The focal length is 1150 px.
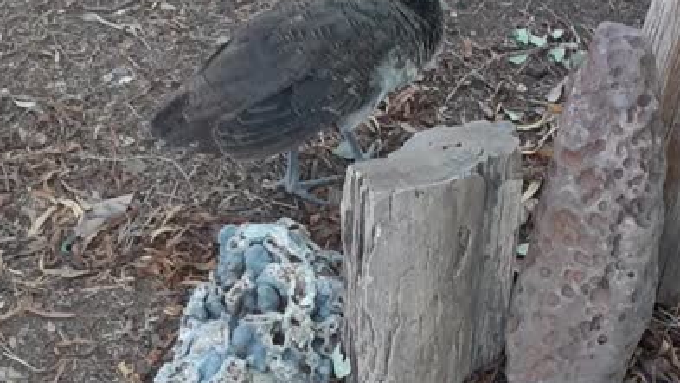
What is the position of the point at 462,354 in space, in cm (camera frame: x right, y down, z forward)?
(33, 43, 303)

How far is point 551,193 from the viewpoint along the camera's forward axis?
292cm

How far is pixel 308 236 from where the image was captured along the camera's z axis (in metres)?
3.56

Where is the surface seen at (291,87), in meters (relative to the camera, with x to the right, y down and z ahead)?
(-0.14, -0.31, 3.46)

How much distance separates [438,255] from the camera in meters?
2.80

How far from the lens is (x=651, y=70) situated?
2.78 meters

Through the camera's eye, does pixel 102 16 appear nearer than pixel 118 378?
No

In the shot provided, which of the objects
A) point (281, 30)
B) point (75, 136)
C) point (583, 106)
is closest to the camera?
point (583, 106)

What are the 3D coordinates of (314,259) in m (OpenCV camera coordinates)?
(-0.07, 0.19, 3.29)

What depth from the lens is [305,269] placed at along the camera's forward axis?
3.17 meters

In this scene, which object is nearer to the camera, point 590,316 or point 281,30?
point 590,316

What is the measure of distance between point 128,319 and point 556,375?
1256mm

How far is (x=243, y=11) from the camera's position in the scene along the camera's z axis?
15.4 ft

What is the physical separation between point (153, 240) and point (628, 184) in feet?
5.12

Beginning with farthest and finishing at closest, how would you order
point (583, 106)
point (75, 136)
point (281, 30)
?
point (75, 136)
point (281, 30)
point (583, 106)

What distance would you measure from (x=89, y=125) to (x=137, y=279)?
2.89 feet

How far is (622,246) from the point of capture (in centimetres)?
286

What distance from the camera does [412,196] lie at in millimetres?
2693

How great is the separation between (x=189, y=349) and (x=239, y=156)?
25.1 inches

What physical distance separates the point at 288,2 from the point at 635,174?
137 cm

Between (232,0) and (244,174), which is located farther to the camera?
(232,0)

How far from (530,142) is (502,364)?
1086 mm

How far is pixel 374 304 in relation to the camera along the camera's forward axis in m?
2.82
